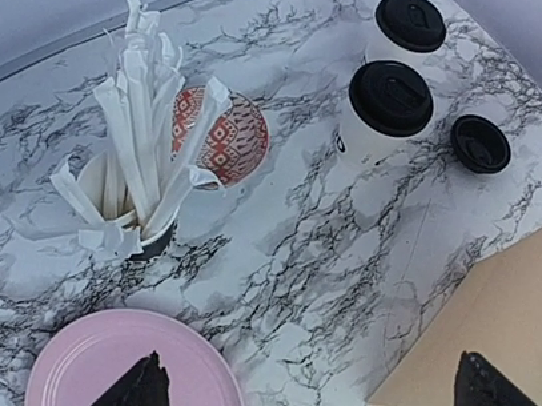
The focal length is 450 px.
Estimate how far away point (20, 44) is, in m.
0.494
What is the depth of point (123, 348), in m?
0.362
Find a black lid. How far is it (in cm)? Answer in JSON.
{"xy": [388, 93], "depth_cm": 43.0}
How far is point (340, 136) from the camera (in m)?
0.499
